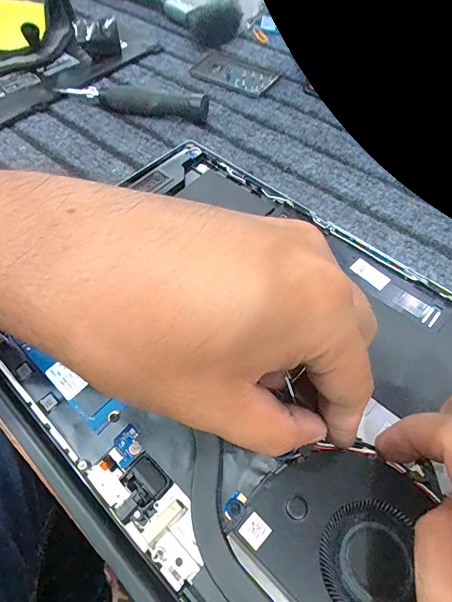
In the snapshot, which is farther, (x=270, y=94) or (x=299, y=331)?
(x=270, y=94)

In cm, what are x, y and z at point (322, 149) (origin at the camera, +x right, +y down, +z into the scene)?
(7.7, -12.2, 29.8)

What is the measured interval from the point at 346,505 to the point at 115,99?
34.4cm

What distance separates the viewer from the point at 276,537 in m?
0.15

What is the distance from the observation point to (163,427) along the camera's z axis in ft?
0.58

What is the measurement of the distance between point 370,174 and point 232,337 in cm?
23.9

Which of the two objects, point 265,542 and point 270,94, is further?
point 270,94

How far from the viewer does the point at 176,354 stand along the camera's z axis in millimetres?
95

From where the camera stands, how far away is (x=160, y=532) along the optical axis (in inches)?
6.12

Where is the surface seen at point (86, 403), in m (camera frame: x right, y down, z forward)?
(-0.068, 0.051, 0.183)

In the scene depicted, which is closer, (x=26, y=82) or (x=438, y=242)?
(x=438, y=242)

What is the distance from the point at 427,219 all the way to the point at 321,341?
20.4cm

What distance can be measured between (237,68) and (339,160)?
0.518 ft

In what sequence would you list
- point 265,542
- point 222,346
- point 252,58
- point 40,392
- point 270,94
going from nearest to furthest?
point 222,346 → point 265,542 → point 40,392 → point 270,94 → point 252,58

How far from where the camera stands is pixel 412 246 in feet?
0.80

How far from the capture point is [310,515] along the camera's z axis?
6.08 inches

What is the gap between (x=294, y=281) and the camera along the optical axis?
0.310 feet

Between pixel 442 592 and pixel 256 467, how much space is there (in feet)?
0.25

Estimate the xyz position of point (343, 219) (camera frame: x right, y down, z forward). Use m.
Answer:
(0.082, -0.057, 0.259)

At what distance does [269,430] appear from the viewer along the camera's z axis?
0.12 meters

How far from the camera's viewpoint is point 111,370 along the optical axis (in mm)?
98

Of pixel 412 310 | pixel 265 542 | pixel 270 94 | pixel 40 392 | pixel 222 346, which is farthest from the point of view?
pixel 270 94

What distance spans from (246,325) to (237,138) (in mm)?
260
